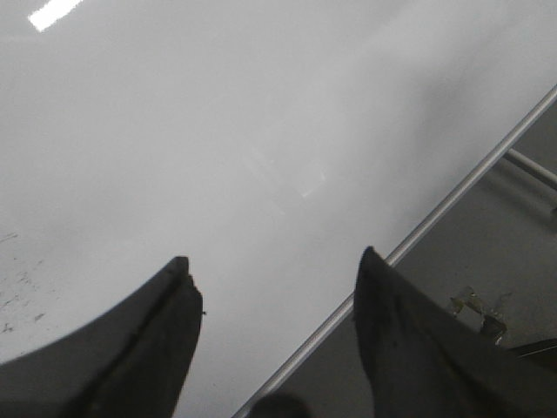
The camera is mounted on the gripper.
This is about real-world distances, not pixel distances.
The segment joining point <187, 267> and point <247, 38> has a length of 25.4 cm.
Of point <280, 297> and point <145, 274>, the shallower in depth is point <145, 274>.
Along the viewing axis, point <521, 249> lies beyond point <187, 267> by 101.4 cm.
